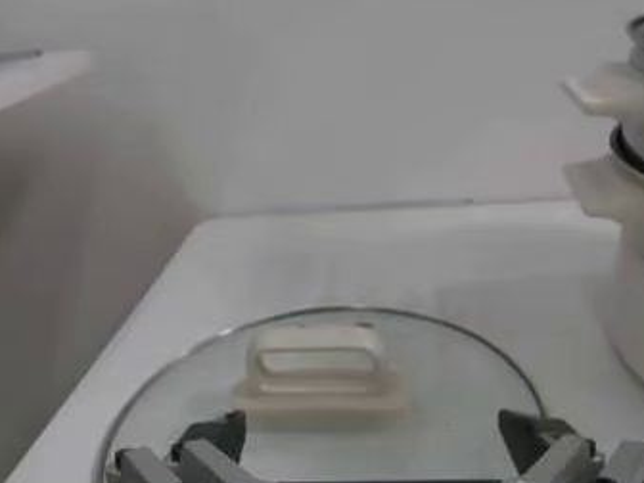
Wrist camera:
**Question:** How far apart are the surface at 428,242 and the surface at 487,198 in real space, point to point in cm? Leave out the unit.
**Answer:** 12.3

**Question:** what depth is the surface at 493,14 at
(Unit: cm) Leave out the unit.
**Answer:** 65.0

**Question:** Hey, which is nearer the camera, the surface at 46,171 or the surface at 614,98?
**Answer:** surface at 614,98

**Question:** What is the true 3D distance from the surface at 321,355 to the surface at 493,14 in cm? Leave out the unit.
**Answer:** 43.2

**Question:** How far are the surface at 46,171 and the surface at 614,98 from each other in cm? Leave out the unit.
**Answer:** 65.6

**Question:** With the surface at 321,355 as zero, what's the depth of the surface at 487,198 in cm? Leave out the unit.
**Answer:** 32.6

